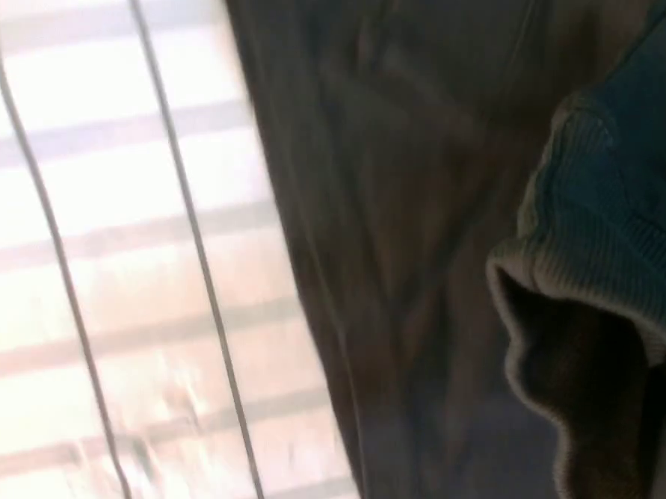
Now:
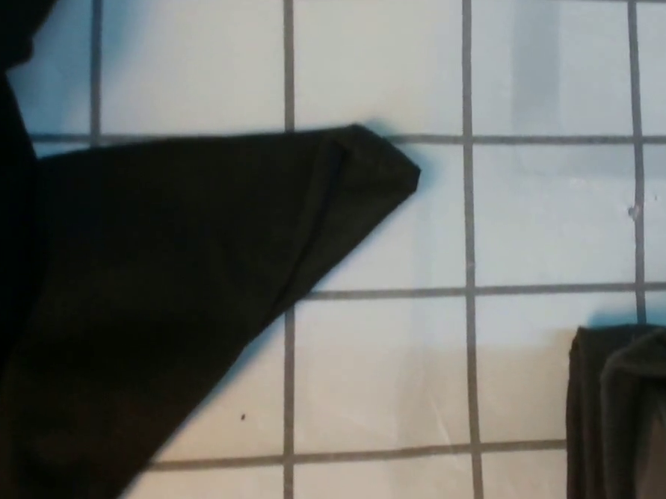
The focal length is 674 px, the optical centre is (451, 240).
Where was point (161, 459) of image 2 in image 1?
out of view
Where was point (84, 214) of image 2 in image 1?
out of view
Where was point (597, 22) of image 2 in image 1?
out of view
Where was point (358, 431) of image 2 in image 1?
out of view
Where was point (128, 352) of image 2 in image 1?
out of view
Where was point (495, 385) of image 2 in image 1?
out of view
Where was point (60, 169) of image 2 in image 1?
out of view
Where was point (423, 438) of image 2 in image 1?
out of view
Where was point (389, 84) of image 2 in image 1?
out of view
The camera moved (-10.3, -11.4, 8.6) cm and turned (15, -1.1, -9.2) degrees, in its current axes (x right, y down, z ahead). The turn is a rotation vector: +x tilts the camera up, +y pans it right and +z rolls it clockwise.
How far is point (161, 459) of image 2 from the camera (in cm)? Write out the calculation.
Match in image 1: out of view, so can't triangulate
Depth ≈ 15.8 cm
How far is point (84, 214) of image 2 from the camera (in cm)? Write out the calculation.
Match in image 1: out of view, so can't triangulate
Depth ≈ 15.6 cm
